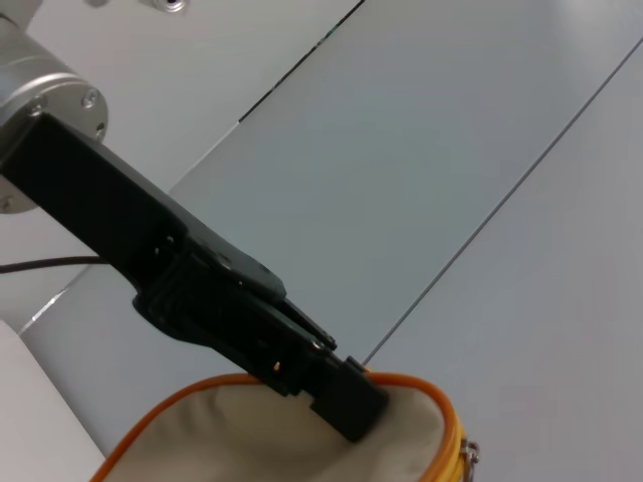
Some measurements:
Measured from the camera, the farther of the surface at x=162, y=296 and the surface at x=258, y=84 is the surface at x=258, y=84.
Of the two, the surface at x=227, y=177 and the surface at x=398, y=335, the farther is the surface at x=227, y=177.
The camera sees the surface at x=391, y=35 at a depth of 83.6 cm.
